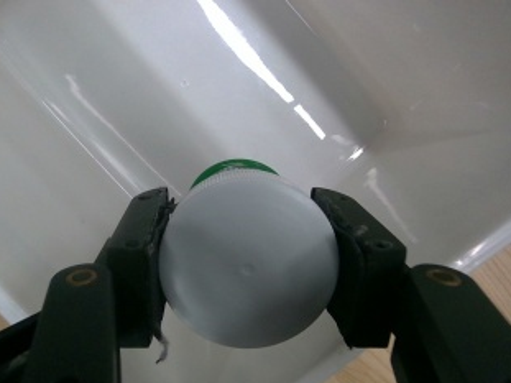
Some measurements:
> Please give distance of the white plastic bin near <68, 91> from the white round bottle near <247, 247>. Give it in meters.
0.189
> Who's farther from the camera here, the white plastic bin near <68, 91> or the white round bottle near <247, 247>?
white plastic bin
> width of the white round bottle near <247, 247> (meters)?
0.041
